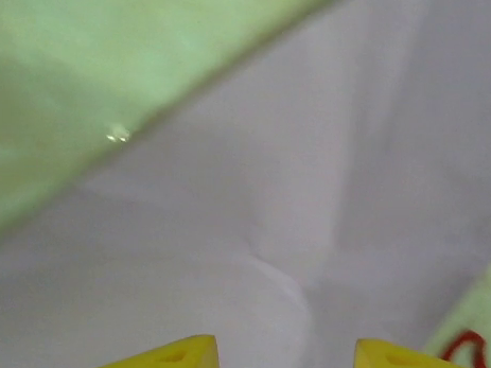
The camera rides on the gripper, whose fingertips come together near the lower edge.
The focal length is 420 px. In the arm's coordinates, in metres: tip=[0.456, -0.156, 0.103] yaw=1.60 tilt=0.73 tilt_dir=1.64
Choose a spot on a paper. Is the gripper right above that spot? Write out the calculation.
Paper: at (301, 191)
Spot straight below the gripper: (145, 237)
Offset right in the picture ≈ 0.070 m
Offset up in the picture ≈ 0.000 m
Picture right, in the arm's axes = (cos(yaw), sin(yaw)) = (cos(1.60), sin(1.60)) = (-0.029, 1.000)
Picture up, in the arm's axes = (-sin(yaw), cos(yaw)) = (-1.000, -0.029)
Move = offset right × picture right + offset up × picture up = 0.070 × (-0.029, 1.000) + 0.000 × (-1.000, -0.029) = (-0.002, 0.070) m
Goal = tip + move = (0.456, -0.156) + (-0.002, 0.070) = (0.454, -0.086) m
Length of the move = √((-0.002)² + 0.070²) = 0.070 m
Lined up (within 0.02 m)? 0.070 ≥ 0.02, so no
